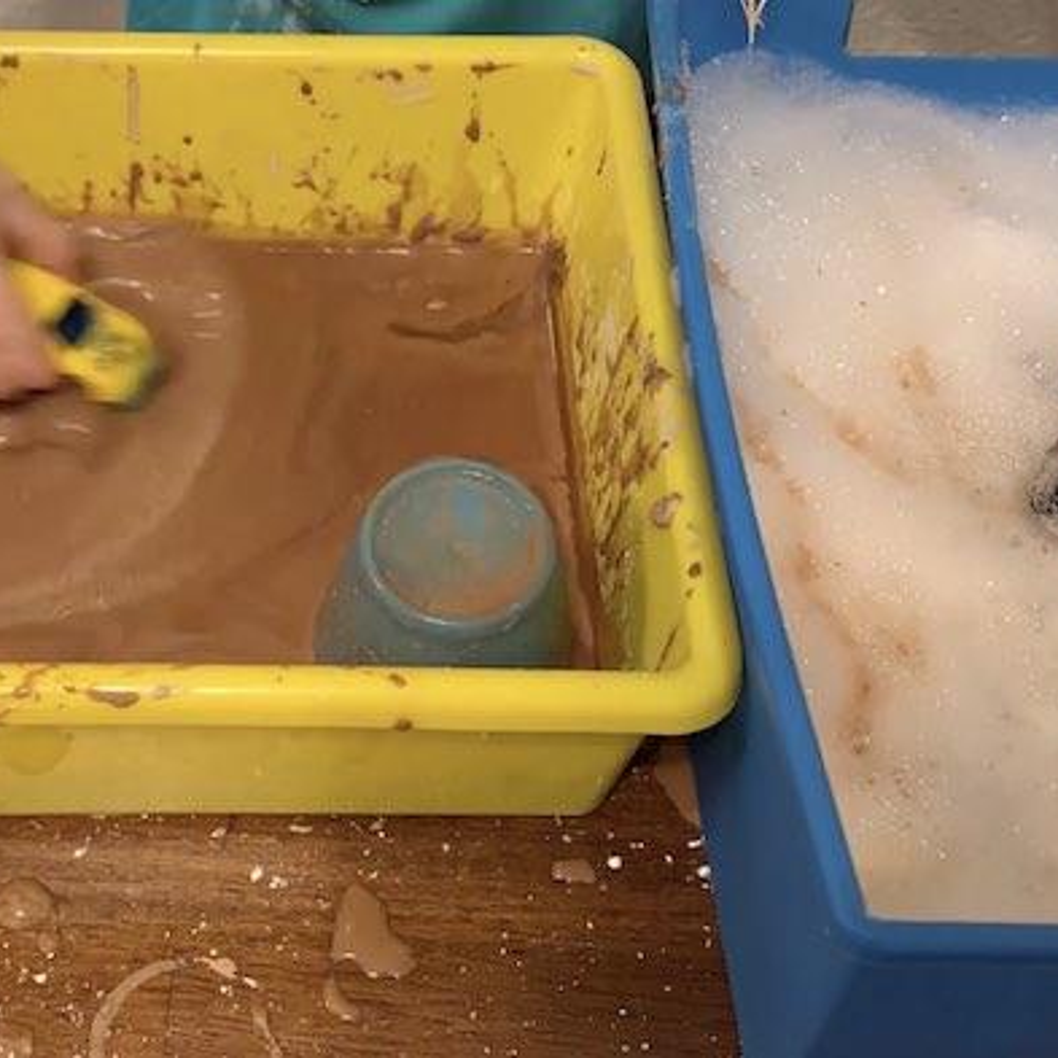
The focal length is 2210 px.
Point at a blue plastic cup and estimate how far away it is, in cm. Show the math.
Location: (448, 577)
Endpoints: (319, 607), (558, 555)
Size in the image = √((558 - 319)² + (607 - 555)²) = 245 px
True size ≈ 8.0 cm
Depth = focal length · true size / size in the image = 2210 · 8.0 / 245 = 72.2 cm
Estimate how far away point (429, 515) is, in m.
0.731
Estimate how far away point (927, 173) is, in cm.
84.9
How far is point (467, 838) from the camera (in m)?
0.738
